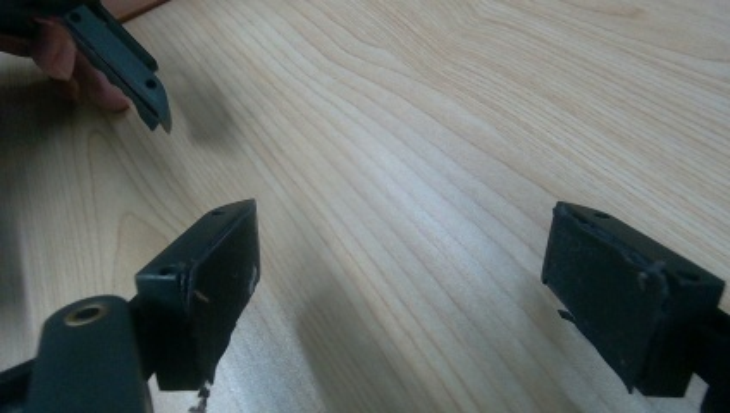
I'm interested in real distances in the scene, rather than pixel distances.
1. Measure point (467,54) to point (505,66), straight line. Round it.
0.02 meters
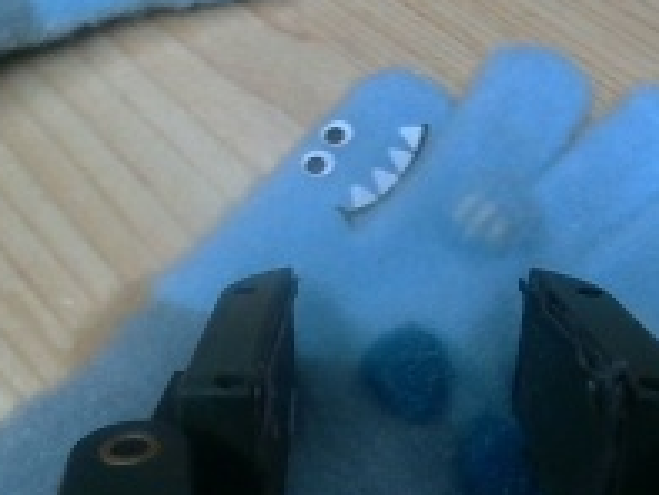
2. Measure point (406,8) to point (25,78), straight line. Round it.
0.08 meters
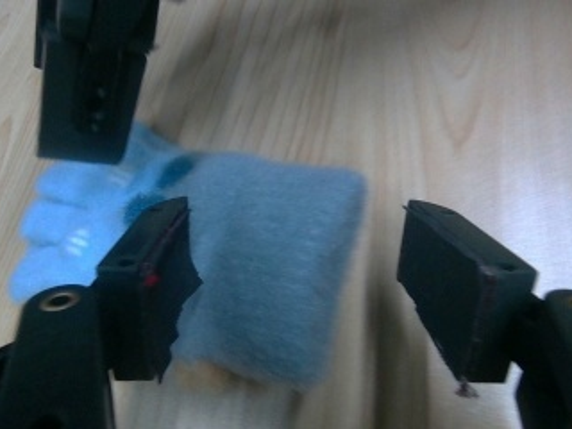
3. Measure point (544,270) to point (447,290), straight line. Round it.
0.05 meters
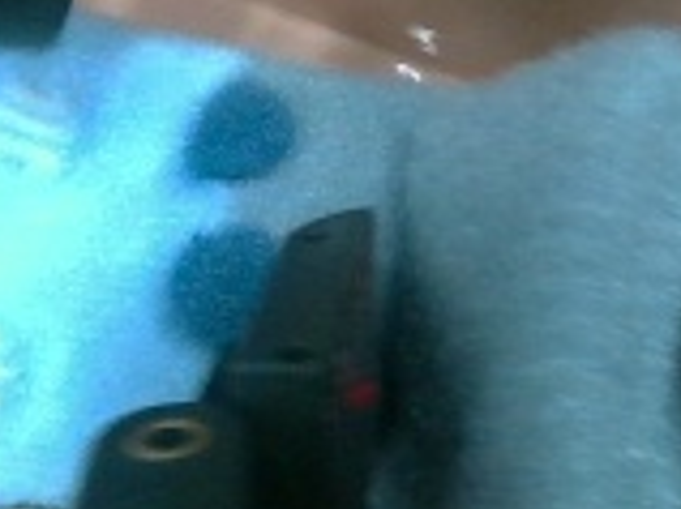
4. Measure point (109,62) to point (263,44), straight line. Round it.
0.07 meters
